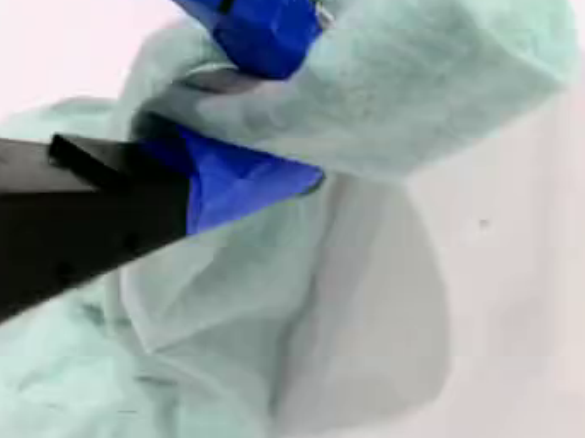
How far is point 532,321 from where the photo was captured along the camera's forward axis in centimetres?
13.8

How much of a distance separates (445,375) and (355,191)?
0.05 metres

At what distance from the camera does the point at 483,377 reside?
0.14 metres

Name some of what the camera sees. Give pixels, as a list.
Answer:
- tshirt (445,5)

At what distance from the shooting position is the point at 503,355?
5.54 inches

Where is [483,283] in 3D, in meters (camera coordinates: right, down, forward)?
(0.043, 0.014, 0.148)

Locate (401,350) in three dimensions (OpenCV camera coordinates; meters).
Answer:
(0.026, 0.031, 0.157)

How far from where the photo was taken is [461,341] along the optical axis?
0.15m

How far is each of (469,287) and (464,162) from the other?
0.099ft

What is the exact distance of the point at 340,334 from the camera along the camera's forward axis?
0.17m

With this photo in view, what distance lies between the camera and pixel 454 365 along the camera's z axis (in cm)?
14.7

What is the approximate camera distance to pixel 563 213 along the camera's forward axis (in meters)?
0.14

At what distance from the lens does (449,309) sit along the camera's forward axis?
0.497 feet
